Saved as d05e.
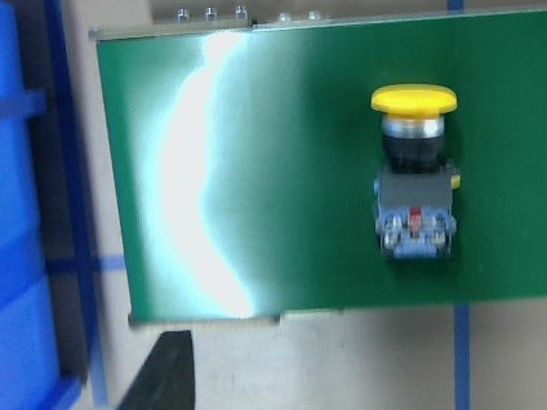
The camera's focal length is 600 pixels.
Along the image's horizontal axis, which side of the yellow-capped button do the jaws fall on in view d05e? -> Left.
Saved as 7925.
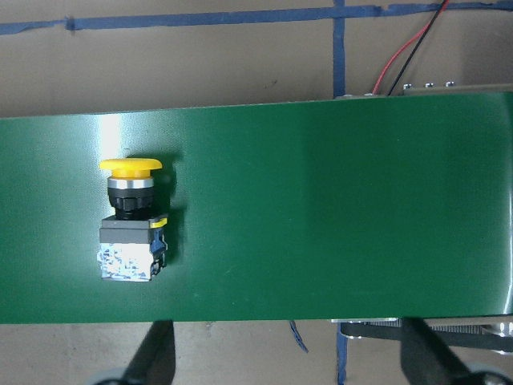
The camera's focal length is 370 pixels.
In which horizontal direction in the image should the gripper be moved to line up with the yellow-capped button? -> Left.
